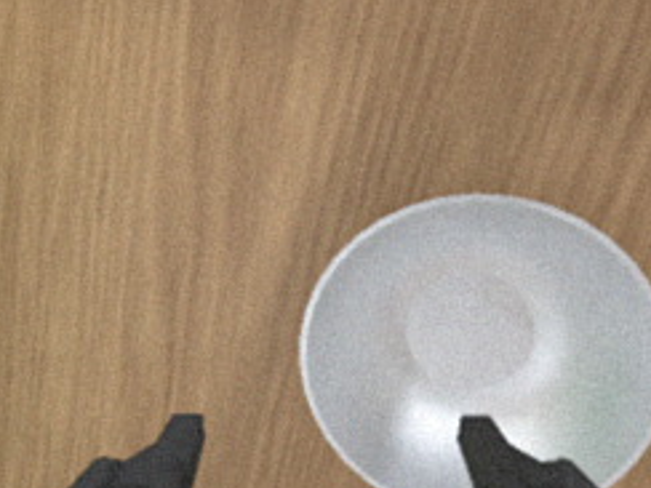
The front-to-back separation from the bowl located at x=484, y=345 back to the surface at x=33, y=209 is 5.0 centimeters.
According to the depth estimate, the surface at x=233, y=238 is 31.1 centimeters from the camera.
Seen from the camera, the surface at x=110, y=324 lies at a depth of 34.3 centimeters.
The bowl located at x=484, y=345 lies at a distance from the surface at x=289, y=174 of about 13.9 centimeters.
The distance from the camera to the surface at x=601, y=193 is 26.2 centimeters.
